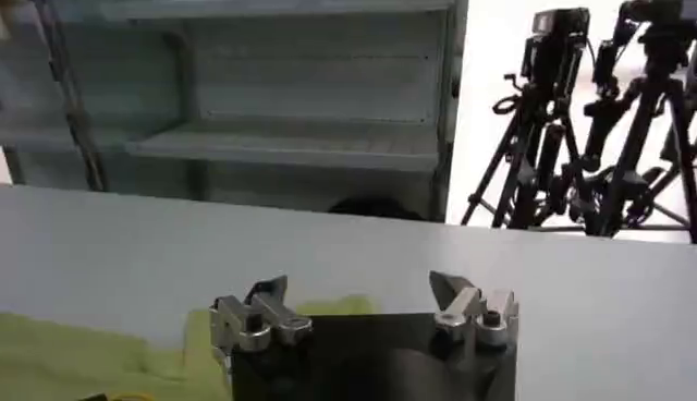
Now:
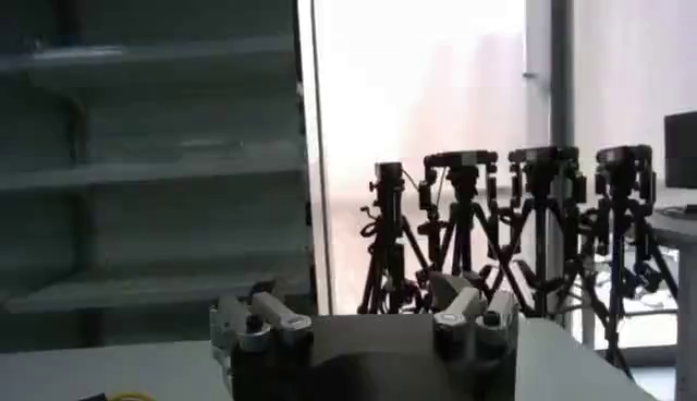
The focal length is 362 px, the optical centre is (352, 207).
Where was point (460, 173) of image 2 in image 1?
[663, 34]
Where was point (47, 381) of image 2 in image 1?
[175, 236]
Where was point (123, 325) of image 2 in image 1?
[226, 180]
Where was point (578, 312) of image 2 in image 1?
out of view
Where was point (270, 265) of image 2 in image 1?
[383, 135]
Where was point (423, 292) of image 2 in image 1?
[566, 192]
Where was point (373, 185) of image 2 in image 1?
[532, 44]
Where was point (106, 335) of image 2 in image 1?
[211, 187]
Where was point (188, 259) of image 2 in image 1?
[291, 120]
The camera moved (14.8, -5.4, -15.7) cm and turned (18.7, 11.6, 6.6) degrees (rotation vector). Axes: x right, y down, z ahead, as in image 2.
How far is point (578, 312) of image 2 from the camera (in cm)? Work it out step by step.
Same point in image 1: out of view, so can't triangulate
Depth by eye ≈ 164.8 cm
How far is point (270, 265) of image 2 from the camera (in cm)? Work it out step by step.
Same point in image 1: (383, 135)
Lens distortion: small
Without the rotation = (383, 135) rotated by (-18.7, -11.6, -6.6) degrees = (307, 256)
Shift in x = 307 - 270 = 37 px
Pixels from centre = 307 - 352 = -45 px
Depth = (focal length * move right - pixels from centre * move ahead) / shift = (362 * 14.8 - (-45) * (-15.7)) / 37 = (5357.6 - 706.5) / 37 = 4651.1 / 37 = 125.7 cm
